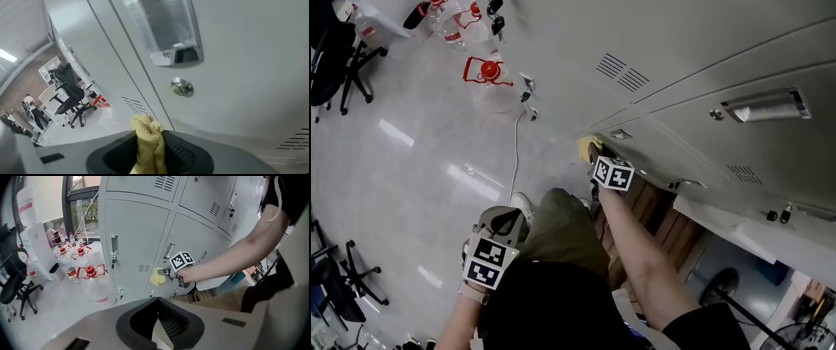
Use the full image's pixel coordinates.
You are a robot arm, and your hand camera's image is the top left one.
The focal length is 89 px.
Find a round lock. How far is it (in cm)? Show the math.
Pixel: (181, 87)
Edges: (171, 81), (191, 93)
Span in pixels = √((191 − 171)² + (93 − 81)²) = 23 px
Actual span ≈ 2.3 cm
Depth = focal length × actual span ÷ span in pixels = 89 × 2.3 ÷ 23 = 8.9 cm
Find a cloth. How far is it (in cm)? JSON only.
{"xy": [148, 155], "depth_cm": 8.8}
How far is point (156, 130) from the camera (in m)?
0.102
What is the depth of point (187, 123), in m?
0.126
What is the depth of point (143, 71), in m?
0.098
